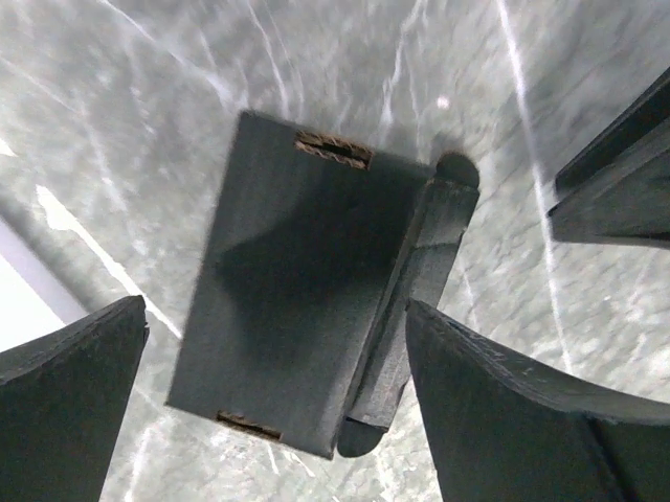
**How far is the spot at 350,284 from me, looking through this camera? Measure in inches.**
7.1

**Quick one: depth of the spot at 238,86? Measure in inches.**
7.5

**Which has the larger depth value, the spot at 126,291 or the spot at 422,338?**
spot at 126,291

